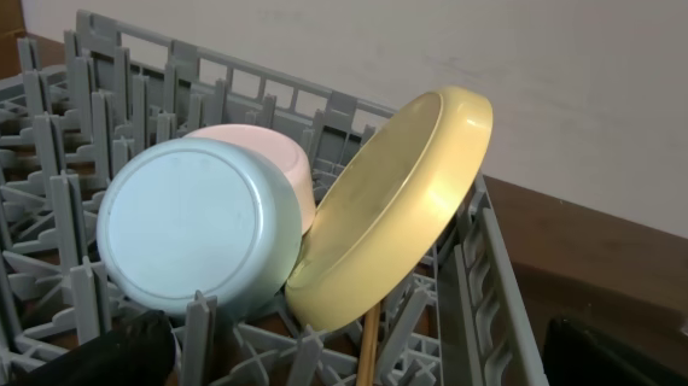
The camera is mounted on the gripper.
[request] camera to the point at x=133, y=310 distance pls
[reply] ~0.247 meters
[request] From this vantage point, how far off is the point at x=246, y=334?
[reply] ~0.258 meters
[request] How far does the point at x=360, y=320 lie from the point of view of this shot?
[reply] ~0.283 meters
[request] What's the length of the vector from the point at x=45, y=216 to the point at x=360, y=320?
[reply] ~0.249 meters
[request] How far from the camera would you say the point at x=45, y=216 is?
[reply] ~0.299 meters
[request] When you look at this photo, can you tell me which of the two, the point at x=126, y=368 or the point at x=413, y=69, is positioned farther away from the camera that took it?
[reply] The point at x=413, y=69
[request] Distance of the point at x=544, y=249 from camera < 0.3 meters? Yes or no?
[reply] No
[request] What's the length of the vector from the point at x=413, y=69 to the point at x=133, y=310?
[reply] ~0.459 meters
